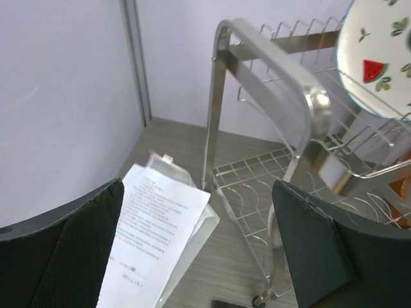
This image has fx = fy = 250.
the watermelon plate @ column 379, row 58 distance along gripper axis: 23.5 centimetres
the watermelon plate @ column 379, row 58 left/right of gripper: right
